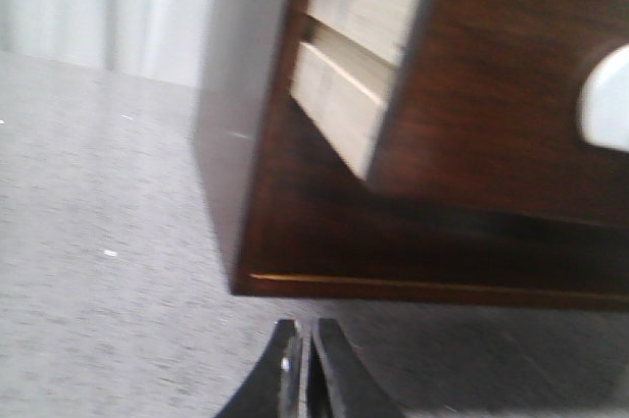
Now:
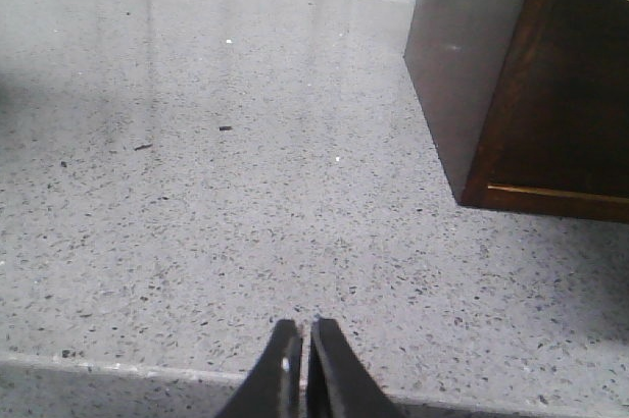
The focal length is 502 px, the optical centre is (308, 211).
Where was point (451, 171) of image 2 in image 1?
[227, 261]
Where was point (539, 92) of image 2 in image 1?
[288, 195]
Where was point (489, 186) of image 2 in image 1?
[256, 276]
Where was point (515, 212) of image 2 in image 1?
[279, 298]
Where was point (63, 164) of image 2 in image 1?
out of view
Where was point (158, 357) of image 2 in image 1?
out of view
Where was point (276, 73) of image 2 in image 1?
[48, 158]
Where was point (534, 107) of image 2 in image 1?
[285, 208]
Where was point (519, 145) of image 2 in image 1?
[276, 239]
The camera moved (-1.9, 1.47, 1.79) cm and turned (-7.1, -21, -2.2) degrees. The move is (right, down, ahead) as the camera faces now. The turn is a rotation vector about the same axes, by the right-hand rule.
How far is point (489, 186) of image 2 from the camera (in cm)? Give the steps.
Match in image 1: (256, 276)
Lens distortion: small
With the camera's turn undone = (256, 276) rotated by (7.1, 21, 2.2) degrees = (442, 215)
Parallax in x = 442 − 489 = -47 px
Pixels from centre = 442 − 308 = 134 px
Depth = (focal length × move right − pixels from centre × move ahead) ÷ parallax = (502 × (-1.9) − 134 × 1.79) ÷ (-47) = (-953.8 − 239.86) ÷ (-47) = -1193.66 ÷ (-47) = 25.4 cm
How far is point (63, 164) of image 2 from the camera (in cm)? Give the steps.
Match in image 1: out of view, so can't triangulate
Estimated depth ≈ 26.4 cm
